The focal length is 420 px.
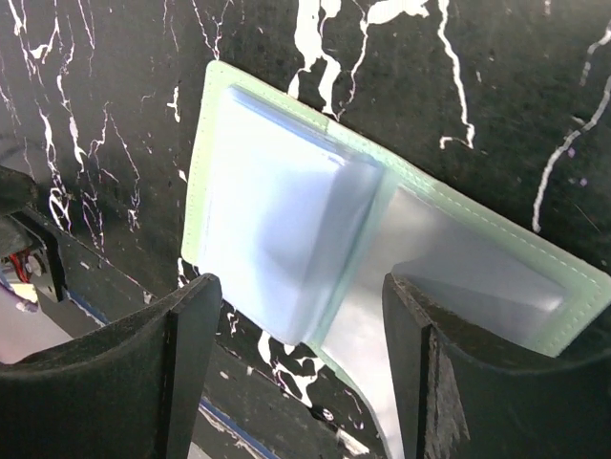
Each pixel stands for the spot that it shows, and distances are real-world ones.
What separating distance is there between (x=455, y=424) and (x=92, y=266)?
31.4cm

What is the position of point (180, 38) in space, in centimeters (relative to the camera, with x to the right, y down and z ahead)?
(-5.3, -8.1, 17.7)

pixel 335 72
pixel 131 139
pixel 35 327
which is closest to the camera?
pixel 335 72

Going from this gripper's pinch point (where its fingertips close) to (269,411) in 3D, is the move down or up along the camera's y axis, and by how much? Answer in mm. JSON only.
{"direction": "down", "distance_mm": 89}

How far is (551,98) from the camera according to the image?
0.351 ft

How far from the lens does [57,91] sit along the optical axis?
0.250 metres

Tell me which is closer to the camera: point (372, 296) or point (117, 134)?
point (372, 296)

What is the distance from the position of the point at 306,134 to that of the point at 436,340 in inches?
3.42

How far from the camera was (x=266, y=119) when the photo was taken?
149 millimetres

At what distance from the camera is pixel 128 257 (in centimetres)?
27.3

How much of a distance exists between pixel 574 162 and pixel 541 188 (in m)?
0.011

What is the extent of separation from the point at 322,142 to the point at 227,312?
125 millimetres

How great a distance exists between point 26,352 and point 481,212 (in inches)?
22.87

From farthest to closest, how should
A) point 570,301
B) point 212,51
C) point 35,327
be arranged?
point 35,327, point 212,51, point 570,301

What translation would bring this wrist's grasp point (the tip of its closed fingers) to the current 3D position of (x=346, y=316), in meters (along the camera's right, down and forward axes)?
(0.019, 0.017, 0.021)

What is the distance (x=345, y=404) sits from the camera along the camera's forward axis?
20.1cm

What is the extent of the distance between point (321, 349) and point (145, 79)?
0.497 feet

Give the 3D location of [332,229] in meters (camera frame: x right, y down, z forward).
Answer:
(0.010, 0.000, 0.151)

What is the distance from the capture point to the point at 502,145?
4.65 inches

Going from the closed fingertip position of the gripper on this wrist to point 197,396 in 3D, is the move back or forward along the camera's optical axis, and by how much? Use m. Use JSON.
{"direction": "back", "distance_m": 0.030}

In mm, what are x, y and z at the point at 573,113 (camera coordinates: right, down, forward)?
(70, -30, 105)

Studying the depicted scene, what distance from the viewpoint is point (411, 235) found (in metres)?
0.138

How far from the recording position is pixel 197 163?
0.192 m

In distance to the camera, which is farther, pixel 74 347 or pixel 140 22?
pixel 140 22

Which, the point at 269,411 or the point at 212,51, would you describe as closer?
the point at 212,51

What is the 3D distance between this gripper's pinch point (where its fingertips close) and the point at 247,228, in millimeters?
37

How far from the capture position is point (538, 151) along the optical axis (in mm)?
113
